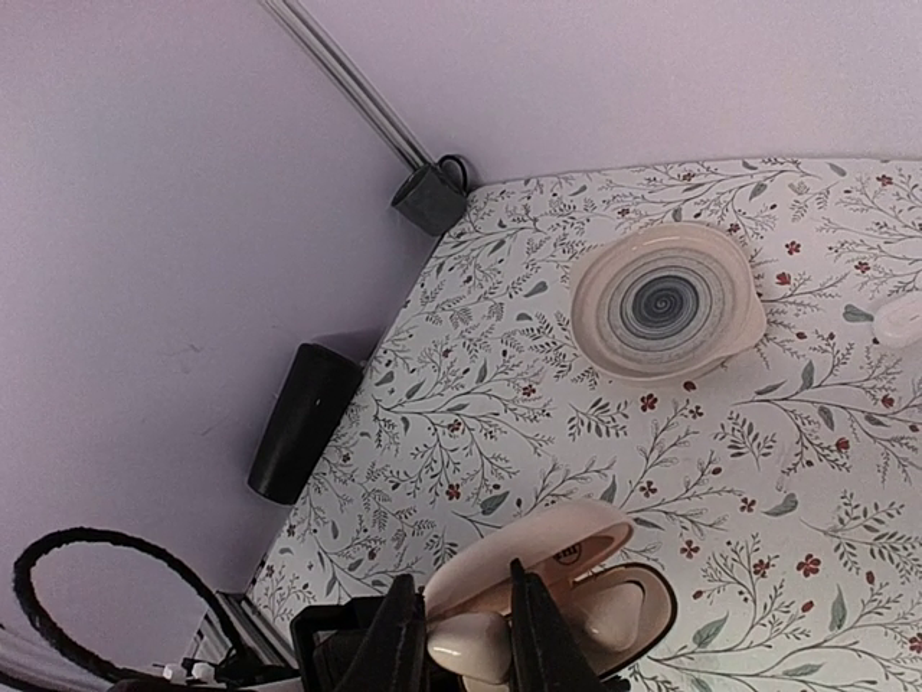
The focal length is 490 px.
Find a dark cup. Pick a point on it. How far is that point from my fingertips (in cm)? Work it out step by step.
Where the fingertips would meet: at (468, 595), depth ≈ 9.3 cm
Dark cup: at (430, 198), depth ≈ 72.6 cm
Ahead = object depth − fingertip depth = 72.6 − 9.3 = 63.3 cm
Right of the fingertips ≈ -5.1 cm
Down from the fingertips ≈ -27.3 cm
Distance = √(ahead² + right² + down²) = √(63.3² + (-5.1)² + (-27.3)²) = 69.1 cm
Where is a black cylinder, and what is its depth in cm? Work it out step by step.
Position in the image: (321, 382)
Edges: (272, 410), (329, 439)
Span in pixels = √((329 − 272)² + (439 − 410)²) = 64 px
Actual span ≈ 8.5 cm
Depth = focal length × actual span / span in pixels = 490 × 8.5 / 64 = 65.1 cm
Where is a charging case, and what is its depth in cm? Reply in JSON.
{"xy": [562, 541], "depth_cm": 9.6}
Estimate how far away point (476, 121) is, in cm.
65.6
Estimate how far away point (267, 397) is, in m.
0.643
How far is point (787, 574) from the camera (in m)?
0.265
